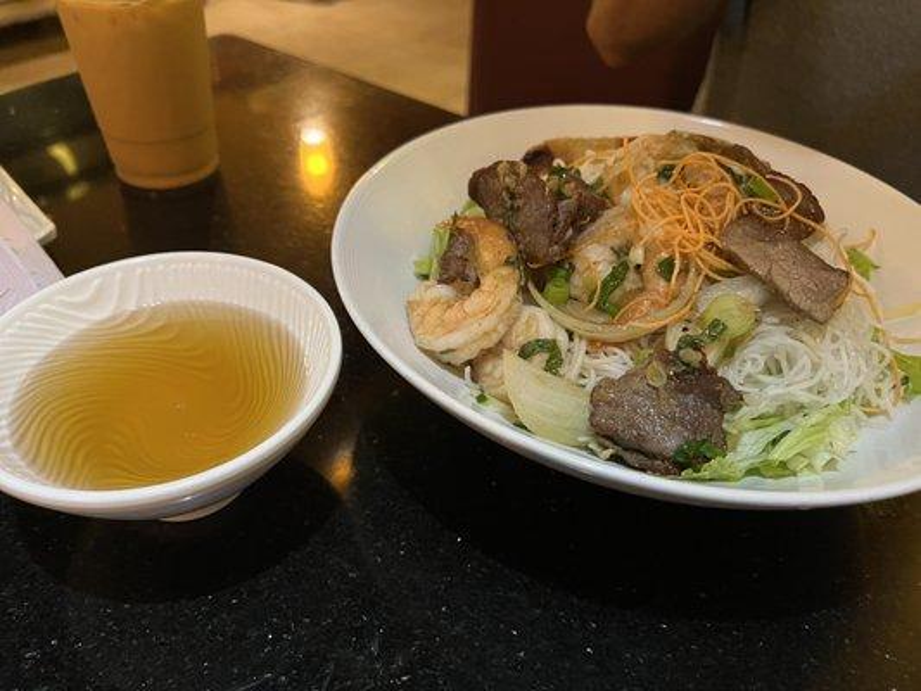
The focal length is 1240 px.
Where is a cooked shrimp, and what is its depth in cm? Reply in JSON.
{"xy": [474, 310], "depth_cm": 48.4}
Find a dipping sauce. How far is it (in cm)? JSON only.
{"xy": [156, 396], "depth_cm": 45.6}
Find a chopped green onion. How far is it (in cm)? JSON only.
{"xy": [612, 287], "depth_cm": 51.0}
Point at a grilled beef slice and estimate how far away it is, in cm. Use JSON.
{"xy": [662, 412], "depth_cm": 44.7}
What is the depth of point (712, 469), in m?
0.435
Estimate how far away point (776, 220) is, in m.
0.508
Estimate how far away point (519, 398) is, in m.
0.455
